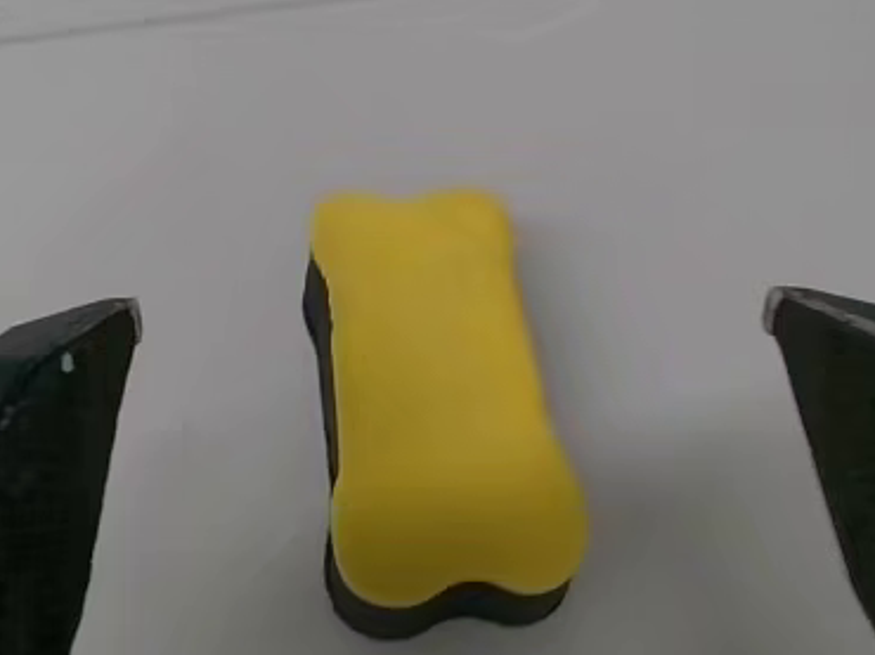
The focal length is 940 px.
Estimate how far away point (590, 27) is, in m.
0.23
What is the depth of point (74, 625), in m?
0.08
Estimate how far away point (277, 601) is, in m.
0.14
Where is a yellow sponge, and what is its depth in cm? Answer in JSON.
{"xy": [436, 400], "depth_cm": 14.0}
